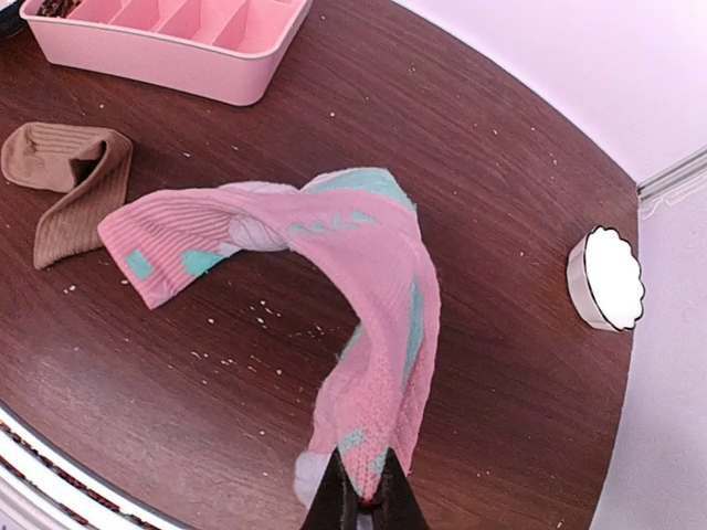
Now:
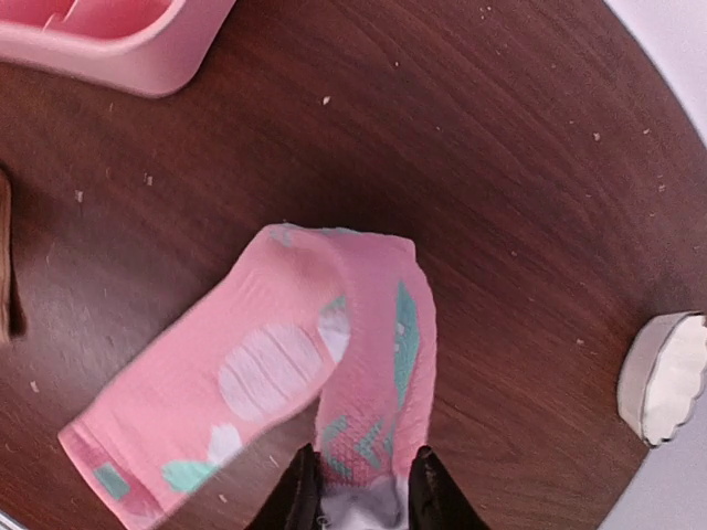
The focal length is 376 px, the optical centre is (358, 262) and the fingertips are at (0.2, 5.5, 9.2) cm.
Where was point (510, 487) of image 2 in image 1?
[512, 374]
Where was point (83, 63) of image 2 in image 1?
[207, 69]
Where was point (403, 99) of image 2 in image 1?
[373, 115]
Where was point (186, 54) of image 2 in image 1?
[263, 79]
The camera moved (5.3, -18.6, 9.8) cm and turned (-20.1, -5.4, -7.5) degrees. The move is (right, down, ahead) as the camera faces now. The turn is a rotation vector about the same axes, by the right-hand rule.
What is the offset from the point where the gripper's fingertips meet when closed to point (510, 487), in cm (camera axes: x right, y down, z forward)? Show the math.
In image 1: (512, 374)
Lens distortion: too large to triangulate
Depth ≈ 26.9 cm
Right of the camera ≈ 13.3 cm
Down from the camera ≈ 19.7 cm
Offset = (right, down, depth) - fingertips = (13.3, 19.7, 26.9) - (0.2, 5.5, 9.2) = (13.1, 14.2, 17.7) cm
Between the fingers? no
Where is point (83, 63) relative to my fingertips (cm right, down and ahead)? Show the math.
In image 1: (207, 69)
Lens distortion: noticeable, but triangulation still works here
Corrected for the turn = (207, 69) rotated by (20.1, 5.4, 7.5) degrees = (250, -156)
Parallax in y = -156 - 63 = -219 px
Pixels from centre = -156 - 262 = -418 px
Depth = (focal length · move down - pixels from centre · move ahead) / parallax = (376 · (-18.6) - (-418) · 9.8) / (-219) = (-6993.6 - (-4096.4)) / (-219) = -2897.2 / (-219) = 13.2 cm
Right of the camera ≈ -13.6 cm
Down from the camera ≈ -9.9 cm
Offset = (right, down, depth) - fingertips = (-13.6, -9.9, 13.2) - (0.2, 5.5, 9.2) = (-13.8, -15.4, 4.0) cm
Between the fingers? no
